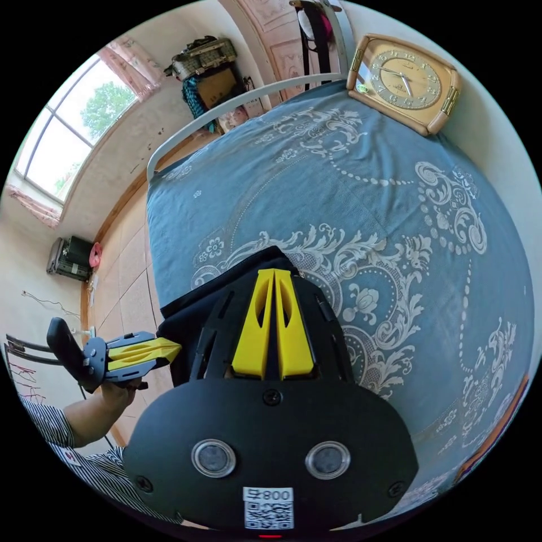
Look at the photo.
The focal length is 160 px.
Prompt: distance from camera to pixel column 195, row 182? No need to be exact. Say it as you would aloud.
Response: sixty-two centimetres

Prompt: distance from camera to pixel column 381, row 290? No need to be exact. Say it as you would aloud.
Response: thirty-four centimetres

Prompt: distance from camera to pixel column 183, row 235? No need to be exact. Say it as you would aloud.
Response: fifty-six centimetres

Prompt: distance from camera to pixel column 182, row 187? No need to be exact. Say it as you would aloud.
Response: sixty-four centimetres

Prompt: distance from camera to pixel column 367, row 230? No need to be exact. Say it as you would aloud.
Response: thirty-eight centimetres

